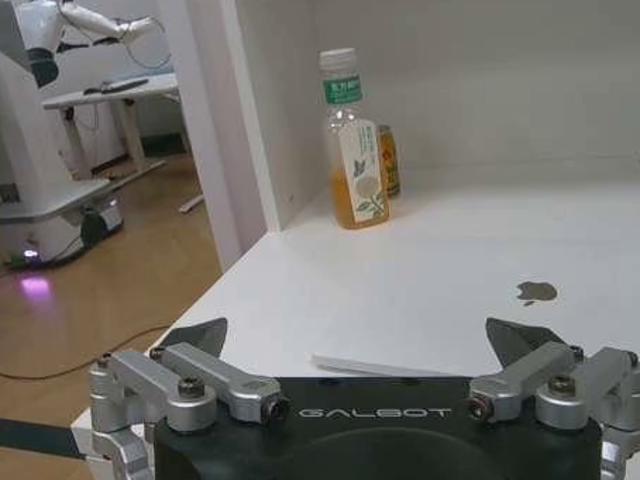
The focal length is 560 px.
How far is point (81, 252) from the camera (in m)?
2.883
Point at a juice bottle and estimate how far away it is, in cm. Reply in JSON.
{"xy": [353, 138], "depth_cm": 61.5}
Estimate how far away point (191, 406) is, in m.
0.130
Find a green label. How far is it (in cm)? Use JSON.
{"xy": [341, 92], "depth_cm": 61.2}
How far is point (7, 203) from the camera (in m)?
2.758
